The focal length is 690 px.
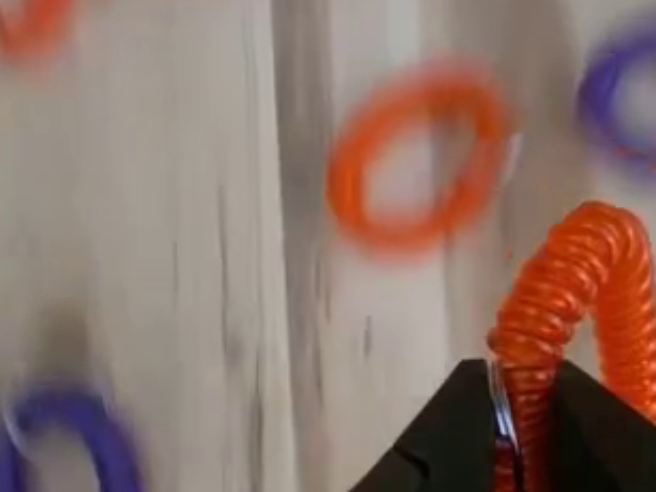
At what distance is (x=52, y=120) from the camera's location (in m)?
0.238

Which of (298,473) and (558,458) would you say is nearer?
(558,458)

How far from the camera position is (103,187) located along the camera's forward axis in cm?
22.9

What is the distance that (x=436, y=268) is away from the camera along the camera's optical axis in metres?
0.200

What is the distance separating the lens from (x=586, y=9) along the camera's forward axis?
0.208 metres

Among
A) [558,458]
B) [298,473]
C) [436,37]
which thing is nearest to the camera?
[558,458]

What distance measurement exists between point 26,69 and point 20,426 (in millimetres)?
112

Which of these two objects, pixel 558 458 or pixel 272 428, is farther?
pixel 272 428

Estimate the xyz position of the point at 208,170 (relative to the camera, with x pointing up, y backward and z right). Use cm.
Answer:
(2.3, -22.2, -3.5)

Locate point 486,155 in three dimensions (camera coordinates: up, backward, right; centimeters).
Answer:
(2.7, -20.4, 4.8)

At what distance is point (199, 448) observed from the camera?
203mm

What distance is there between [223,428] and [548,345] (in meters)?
0.130

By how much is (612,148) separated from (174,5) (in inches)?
5.79

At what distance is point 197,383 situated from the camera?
0.682 ft

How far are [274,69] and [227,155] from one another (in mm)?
31

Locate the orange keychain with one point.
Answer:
(584, 354)

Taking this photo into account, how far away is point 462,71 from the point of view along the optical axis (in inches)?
8.35

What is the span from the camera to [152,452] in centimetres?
20.6
